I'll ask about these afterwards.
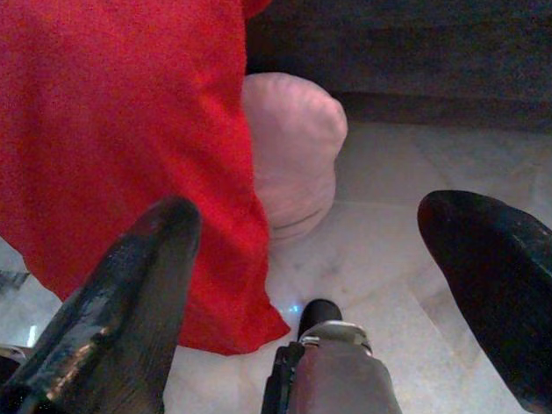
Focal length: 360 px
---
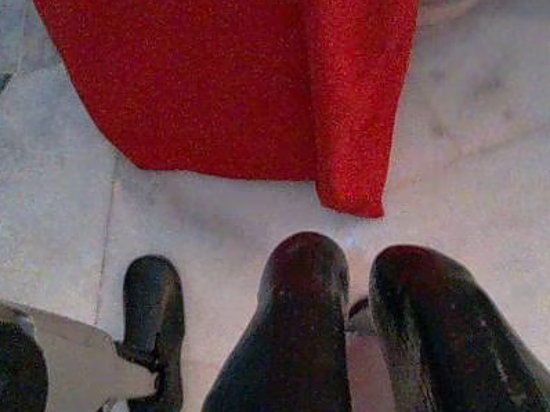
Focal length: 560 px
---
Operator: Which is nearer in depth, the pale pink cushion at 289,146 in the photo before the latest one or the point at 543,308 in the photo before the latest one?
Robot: the point at 543,308 in the photo before the latest one
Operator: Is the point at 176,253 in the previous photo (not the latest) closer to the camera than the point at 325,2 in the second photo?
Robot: yep
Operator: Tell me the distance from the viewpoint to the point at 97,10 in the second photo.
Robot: about 0.430 m
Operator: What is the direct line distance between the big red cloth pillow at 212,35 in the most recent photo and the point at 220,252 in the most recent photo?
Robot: about 0.288 m
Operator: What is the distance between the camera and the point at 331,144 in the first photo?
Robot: about 0.326 m
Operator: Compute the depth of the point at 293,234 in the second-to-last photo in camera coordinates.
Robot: about 0.456 m
